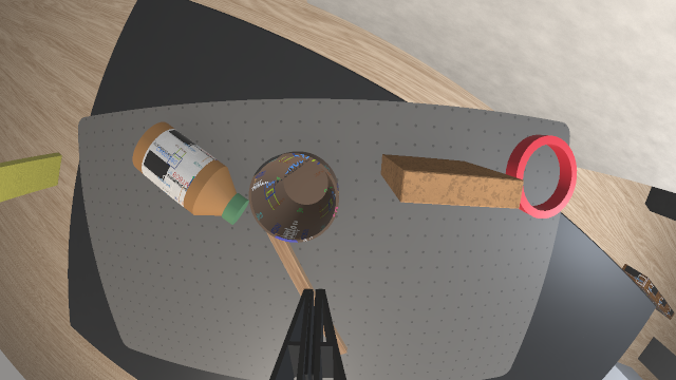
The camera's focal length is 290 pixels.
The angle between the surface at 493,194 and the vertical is 90 degrees.
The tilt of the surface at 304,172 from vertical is 90 degrees.
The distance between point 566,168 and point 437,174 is 23.0 cm.
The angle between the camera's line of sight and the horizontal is 78 degrees.
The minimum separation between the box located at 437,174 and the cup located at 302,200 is 4.1 cm.
